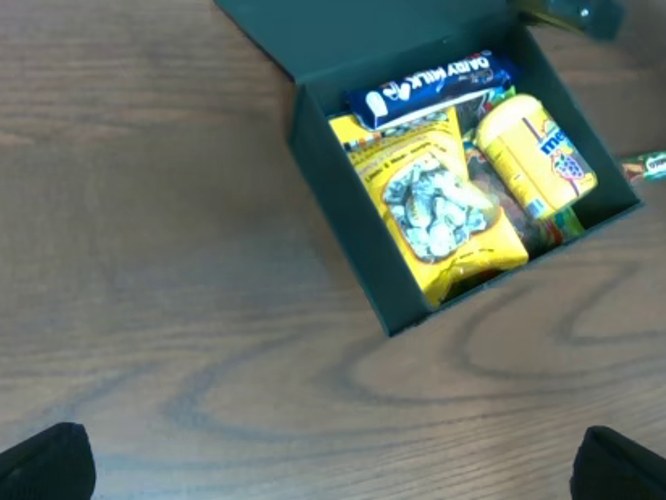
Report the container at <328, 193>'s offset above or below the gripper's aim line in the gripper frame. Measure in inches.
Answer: down by 2.1 in
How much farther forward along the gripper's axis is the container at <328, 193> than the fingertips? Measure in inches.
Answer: 12.2 in
